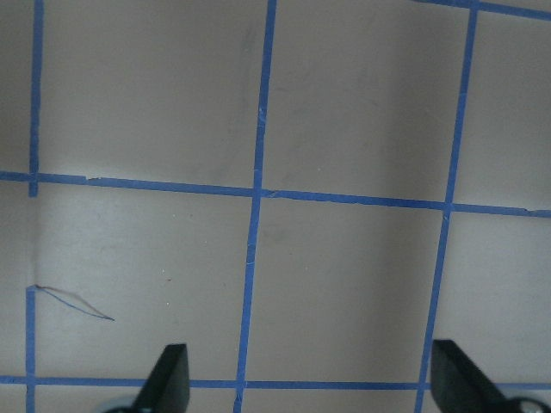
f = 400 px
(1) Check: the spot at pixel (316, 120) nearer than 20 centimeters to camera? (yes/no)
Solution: No
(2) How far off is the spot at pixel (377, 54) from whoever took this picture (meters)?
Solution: 0.459 meters
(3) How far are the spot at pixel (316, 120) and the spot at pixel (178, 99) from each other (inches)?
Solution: 6.2 inches
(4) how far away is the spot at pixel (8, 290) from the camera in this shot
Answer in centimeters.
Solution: 45.0 centimeters
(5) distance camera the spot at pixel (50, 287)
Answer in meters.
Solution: 0.455 meters
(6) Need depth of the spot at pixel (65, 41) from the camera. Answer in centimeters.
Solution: 42.1 centimeters
